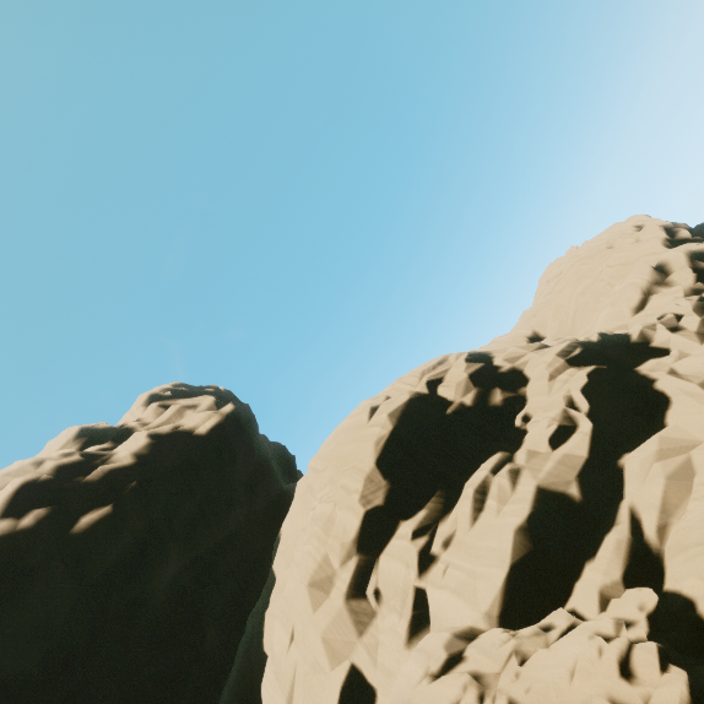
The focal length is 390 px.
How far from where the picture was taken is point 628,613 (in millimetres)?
7980

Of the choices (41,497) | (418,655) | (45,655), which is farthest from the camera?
(41,497)

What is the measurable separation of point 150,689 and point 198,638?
2899 millimetres

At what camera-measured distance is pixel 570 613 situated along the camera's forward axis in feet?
30.1

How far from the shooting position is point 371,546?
12.6 metres

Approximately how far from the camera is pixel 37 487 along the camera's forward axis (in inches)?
926

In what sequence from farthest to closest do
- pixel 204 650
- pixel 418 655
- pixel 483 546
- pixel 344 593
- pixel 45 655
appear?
pixel 204 650
pixel 45 655
pixel 344 593
pixel 483 546
pixel 418 655

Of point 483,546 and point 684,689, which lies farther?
point 483,546

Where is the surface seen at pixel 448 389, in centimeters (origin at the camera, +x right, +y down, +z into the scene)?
(442, 181, 1834)

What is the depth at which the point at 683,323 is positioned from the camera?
62.9ft

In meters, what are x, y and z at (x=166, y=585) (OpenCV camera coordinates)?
(-10.90, 13.74, 21.99)

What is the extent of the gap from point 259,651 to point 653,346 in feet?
72.0

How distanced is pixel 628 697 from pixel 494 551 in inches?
173

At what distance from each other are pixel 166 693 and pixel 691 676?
21.2 metres

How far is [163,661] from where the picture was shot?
18921mm

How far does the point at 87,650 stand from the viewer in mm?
17849

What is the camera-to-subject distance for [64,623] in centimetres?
1841

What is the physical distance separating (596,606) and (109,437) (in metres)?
35.7

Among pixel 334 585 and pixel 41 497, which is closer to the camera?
pixel 334 585

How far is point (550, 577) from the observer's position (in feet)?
33.2

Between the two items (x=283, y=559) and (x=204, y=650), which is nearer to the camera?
(x=283, y=559)

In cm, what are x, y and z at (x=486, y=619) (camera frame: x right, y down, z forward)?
(330, 667, 961)

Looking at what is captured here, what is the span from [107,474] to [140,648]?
34.8 feet
